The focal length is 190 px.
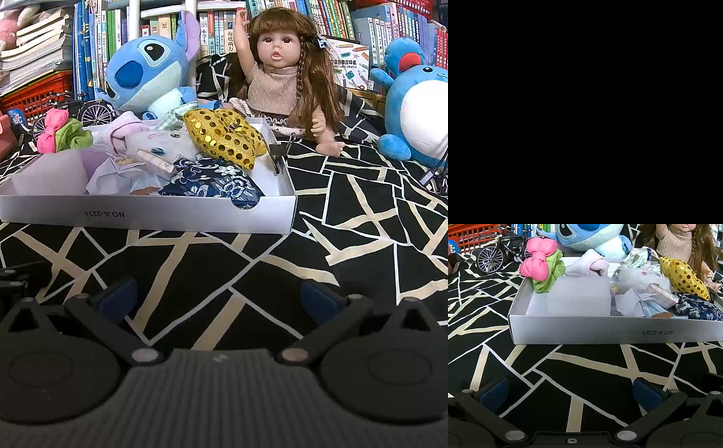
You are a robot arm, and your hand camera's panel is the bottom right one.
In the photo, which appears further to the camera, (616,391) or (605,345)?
(605,345)

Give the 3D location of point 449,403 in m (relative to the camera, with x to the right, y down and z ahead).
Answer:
(-0.061, 0.032, 0.067)

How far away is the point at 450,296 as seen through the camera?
280 millimetres

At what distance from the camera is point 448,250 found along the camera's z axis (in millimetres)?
312

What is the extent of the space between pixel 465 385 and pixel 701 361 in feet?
0.79

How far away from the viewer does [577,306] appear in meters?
0.18

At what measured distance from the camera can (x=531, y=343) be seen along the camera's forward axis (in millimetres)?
193

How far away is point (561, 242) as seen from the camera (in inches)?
14.59

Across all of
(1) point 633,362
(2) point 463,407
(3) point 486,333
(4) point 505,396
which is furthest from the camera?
(3) point 486,333

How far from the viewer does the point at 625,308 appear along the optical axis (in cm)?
21.7

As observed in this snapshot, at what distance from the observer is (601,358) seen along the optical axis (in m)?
0.18

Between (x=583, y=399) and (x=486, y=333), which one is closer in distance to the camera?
(x=583, y=399)

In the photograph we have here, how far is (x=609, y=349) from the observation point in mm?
195

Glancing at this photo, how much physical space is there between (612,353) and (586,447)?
140 mm

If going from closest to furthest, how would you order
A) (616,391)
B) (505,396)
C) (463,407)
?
(463,407) < (505,396) < (616,391)

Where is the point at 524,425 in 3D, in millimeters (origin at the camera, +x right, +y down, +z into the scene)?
(-44, 66, 124)

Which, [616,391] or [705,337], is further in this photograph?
[705,337]

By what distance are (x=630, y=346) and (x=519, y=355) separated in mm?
115

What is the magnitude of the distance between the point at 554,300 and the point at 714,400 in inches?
6.26

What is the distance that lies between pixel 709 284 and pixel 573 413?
420mm

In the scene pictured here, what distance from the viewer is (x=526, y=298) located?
0.794ft

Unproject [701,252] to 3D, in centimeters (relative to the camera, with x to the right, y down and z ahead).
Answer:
(28.3, -19.7, 36.4)

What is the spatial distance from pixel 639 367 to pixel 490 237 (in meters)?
0.44
